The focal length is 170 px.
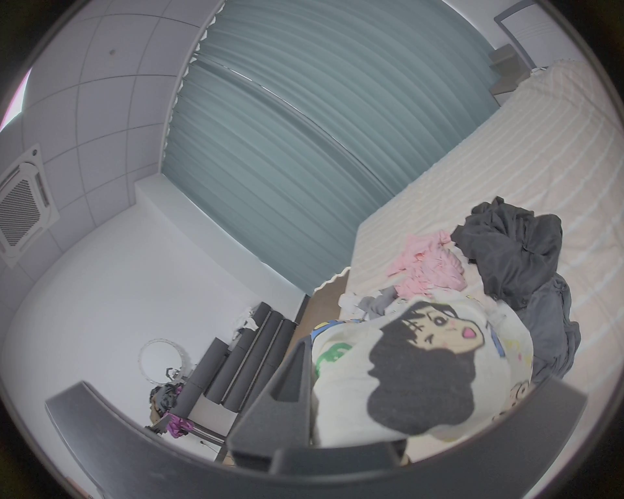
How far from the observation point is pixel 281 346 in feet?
5.698

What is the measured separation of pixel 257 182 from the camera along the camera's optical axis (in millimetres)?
1622

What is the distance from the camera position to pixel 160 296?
1463 millimetres

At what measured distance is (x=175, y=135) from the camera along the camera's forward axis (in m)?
1.476

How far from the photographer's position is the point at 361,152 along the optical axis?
47.47 inches

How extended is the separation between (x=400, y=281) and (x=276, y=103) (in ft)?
5.175

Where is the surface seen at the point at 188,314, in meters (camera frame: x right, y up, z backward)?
(-1.410, -0.742, -1.578)

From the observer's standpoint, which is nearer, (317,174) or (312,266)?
(317,174)

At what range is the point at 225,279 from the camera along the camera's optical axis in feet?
6.305

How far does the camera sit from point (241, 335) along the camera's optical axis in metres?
1.572

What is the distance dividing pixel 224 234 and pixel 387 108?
7.296ft

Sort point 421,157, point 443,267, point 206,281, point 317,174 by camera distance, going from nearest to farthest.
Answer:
point 443,267
point 421,157
point 317,174
point 206,281

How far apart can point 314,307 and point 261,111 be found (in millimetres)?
2167

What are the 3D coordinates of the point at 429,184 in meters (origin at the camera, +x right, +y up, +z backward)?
(0.646, 0.356, -0.773)

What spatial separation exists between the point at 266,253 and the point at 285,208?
69.5 centimetres

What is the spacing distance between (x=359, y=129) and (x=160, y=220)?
2492 mm

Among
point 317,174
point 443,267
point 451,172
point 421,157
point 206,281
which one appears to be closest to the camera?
point 443,267

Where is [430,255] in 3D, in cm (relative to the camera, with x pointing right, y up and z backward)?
(33.8, -1.7, -41.9)

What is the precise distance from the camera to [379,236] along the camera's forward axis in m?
0.906

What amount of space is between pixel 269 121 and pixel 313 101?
1.408ft

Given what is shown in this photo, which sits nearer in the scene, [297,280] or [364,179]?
[364,179]

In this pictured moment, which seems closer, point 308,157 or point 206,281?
point 308,157

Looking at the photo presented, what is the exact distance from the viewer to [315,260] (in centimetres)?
202.6
